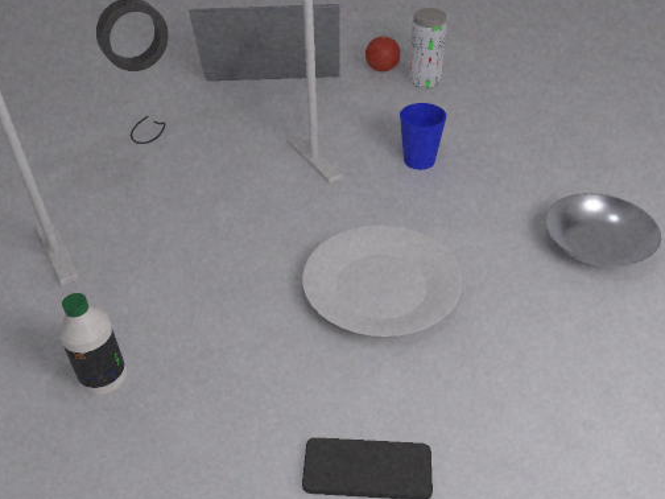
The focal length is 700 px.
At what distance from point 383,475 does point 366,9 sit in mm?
1351

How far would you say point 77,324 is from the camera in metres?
0.865

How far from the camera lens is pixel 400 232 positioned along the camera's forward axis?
1.146m

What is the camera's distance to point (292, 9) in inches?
55.75

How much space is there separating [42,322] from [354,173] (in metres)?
0.601

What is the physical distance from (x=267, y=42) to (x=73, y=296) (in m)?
0.814

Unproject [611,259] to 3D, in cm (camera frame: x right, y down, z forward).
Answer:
(44.1, 1.6, 111.3)

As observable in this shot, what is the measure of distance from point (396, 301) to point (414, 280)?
2.16 inches

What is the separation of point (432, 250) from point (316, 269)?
18.9 centimetres

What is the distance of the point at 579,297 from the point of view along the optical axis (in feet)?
3.470

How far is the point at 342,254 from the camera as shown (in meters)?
1.125

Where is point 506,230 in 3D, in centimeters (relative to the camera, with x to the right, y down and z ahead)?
(29.0, -3.1, 117.7)

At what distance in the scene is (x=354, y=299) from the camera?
1.058 m

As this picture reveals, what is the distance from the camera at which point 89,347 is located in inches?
34.49

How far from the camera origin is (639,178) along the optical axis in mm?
1276

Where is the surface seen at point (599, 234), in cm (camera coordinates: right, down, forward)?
(43.9, -2.4, 115.9)

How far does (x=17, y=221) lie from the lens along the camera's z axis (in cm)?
122.0
